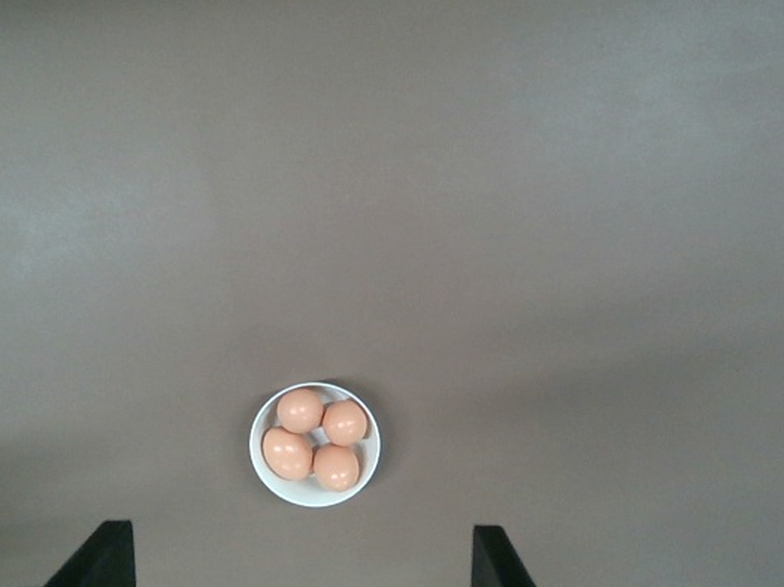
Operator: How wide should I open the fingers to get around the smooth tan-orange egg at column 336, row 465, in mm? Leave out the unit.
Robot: 41
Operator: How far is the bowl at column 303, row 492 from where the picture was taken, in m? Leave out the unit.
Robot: 0.549
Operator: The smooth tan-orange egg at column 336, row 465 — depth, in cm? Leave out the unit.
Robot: 52.6
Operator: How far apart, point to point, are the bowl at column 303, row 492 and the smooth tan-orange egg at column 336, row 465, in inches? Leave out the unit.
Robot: 2.0
